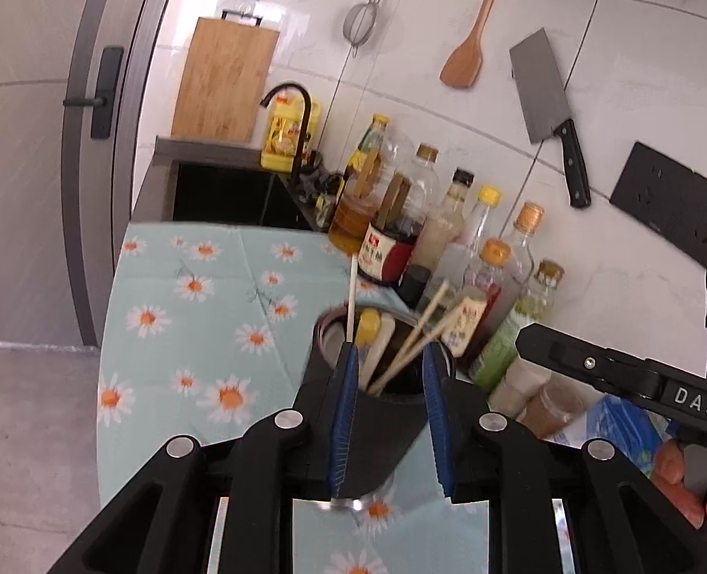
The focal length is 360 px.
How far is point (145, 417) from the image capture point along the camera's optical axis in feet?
0.984

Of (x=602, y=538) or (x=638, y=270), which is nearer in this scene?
(x=602, y=538)

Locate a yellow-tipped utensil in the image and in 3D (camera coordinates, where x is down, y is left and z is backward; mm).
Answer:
(368, 327), at (33, -12, -291)

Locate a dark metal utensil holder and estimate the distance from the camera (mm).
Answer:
(374,434), 226 mm

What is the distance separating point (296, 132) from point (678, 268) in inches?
39.89

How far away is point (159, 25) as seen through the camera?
0.697 m

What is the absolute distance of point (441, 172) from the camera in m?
0.628

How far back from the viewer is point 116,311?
395mm

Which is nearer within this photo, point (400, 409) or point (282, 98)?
point (400, 409)

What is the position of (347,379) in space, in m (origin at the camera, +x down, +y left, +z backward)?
(0.027, 0.002, -0.101)

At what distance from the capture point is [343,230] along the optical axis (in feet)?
2.371

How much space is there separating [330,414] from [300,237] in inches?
26.07

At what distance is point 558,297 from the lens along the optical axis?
1.410 feet

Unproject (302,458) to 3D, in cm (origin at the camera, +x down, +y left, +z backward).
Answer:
(3.8, 1.2, -7.3)

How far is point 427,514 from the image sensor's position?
300 millimetres

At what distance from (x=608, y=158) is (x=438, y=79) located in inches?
16.12

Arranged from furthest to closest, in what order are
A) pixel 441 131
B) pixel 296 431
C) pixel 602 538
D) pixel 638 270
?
pixel 441 131 → pixel 638 270 → pixel 296 431 → pixel 602 538

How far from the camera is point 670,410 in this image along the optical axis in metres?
0.089

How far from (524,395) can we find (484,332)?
0.117 m
